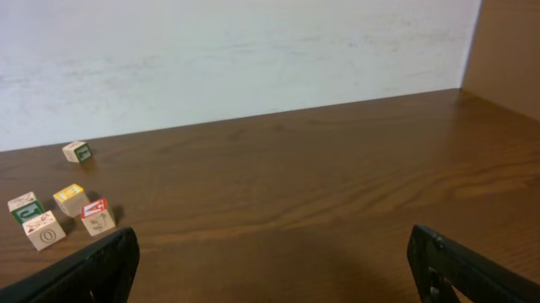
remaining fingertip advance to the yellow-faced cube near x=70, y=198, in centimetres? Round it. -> Close to 23 centimetres.
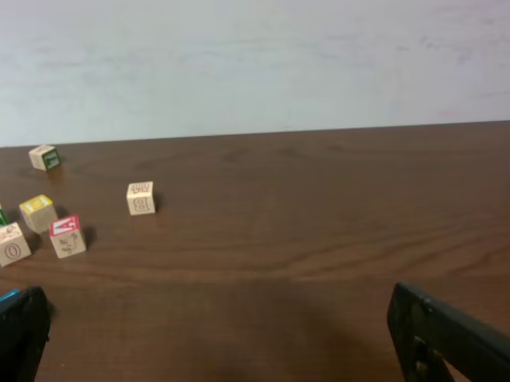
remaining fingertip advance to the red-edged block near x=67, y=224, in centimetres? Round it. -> Close to 24 centimetres.
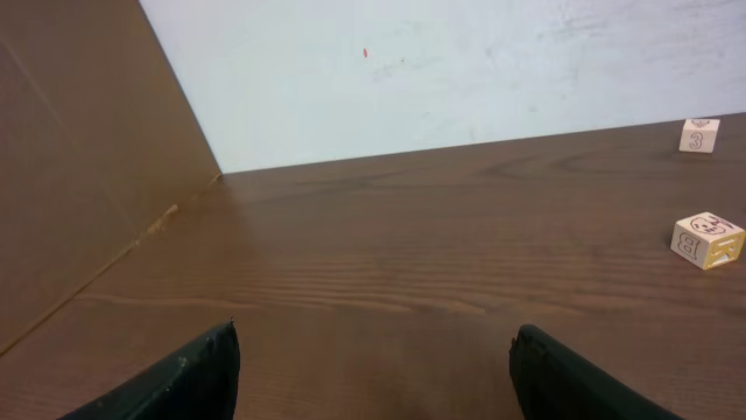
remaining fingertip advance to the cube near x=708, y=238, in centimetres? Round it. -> Close to 17 centimetres.
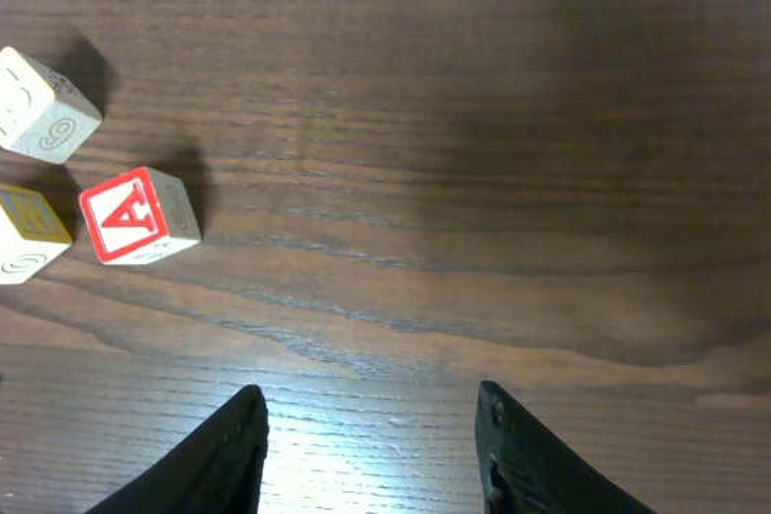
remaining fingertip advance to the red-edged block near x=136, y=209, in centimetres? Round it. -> Close to 9 centimetres.
